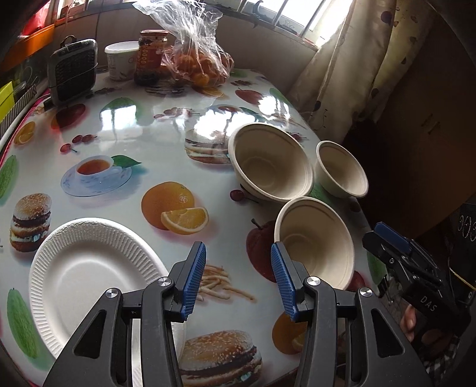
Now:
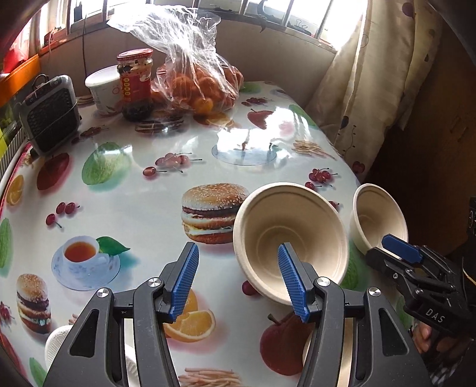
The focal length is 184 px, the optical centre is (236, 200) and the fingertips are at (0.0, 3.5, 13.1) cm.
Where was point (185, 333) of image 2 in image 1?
[182, 226]
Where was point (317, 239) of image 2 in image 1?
[289, 170]
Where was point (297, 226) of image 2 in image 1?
[274, 161]
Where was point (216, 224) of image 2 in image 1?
[210, 151]
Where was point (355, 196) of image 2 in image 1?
[318, 146]
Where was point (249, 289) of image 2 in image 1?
[236, 196]
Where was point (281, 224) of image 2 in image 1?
[262, 157]
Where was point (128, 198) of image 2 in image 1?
[141, 131]
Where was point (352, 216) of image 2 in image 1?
[318, 161]
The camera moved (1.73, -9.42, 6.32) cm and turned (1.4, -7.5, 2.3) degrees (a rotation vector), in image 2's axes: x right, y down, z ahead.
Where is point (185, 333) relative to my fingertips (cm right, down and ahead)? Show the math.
In image 1: (182, 226)
Lens distortion: too large to triangulate
Depth ≈ 13.9 cm
Right of the camera ≈ -5.0 cm
Down from the camera ≈ 13.0 cm
Offset = (right, down, depth) − fingertips = (-5.0, 13.0, 13.9) − (0.0, 3.5, 13.1) = (-5.0, 9.5, 0.8) cm
Would closing now pinch that exact spot? no
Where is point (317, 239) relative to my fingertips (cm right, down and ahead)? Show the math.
In image 1: (289, 170)
Lens distortion: too large to triangulate
Depth ≈ 20.5 cm
Right of the camera ≈ 9.8 cm
Down from the camera ≈ 4.8 cm
Offset = (right, down, depth) − fingertips = (9.8, 4.8, 20.5) − (0.0, 3.5, 13.1) = (9.8, 1.3, 7.4) cm
Would closing now pinch that exact spot? no
